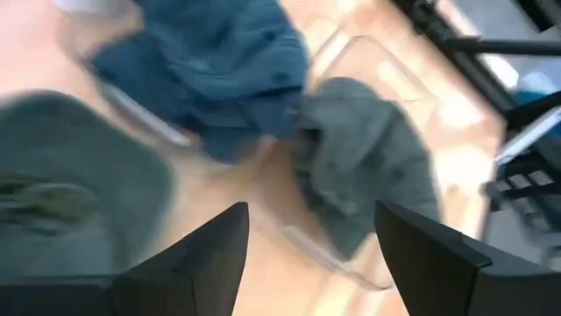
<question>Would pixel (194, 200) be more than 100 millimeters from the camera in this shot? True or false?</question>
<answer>True.</answer>
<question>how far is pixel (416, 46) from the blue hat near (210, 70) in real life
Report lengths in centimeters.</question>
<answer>Approximately 48.9 centimeters.</answer>
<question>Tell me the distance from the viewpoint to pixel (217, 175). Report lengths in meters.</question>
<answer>It's roughly 0.328 meters from the lens.</answer>
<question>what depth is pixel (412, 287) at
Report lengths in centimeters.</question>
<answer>It's roughly 8.1 centimeters from the lens.</answer>
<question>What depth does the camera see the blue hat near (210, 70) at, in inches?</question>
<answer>Approximately 9.2 inches.</answer>
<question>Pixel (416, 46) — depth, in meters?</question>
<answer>It's about 0.564 meters away.</answer>
